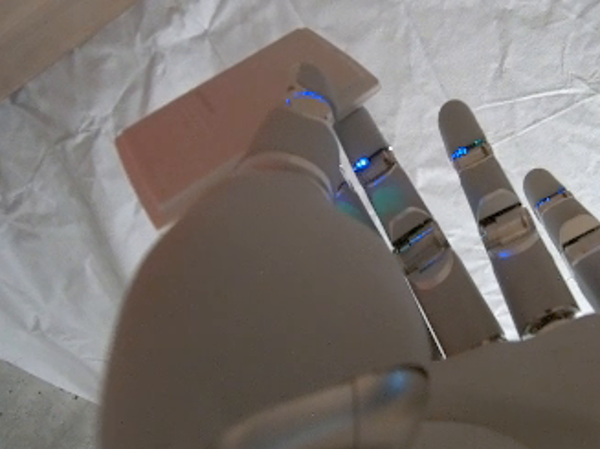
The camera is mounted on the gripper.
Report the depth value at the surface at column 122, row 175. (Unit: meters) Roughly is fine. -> 0.70 m
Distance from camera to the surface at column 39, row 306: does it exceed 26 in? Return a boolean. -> True
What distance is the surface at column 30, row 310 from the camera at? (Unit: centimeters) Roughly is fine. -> 91 cm
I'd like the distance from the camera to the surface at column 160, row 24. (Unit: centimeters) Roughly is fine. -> 58 cm
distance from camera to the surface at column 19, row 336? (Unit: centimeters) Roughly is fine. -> 93 cm
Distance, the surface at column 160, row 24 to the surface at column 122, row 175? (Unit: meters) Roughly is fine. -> 0.22 m
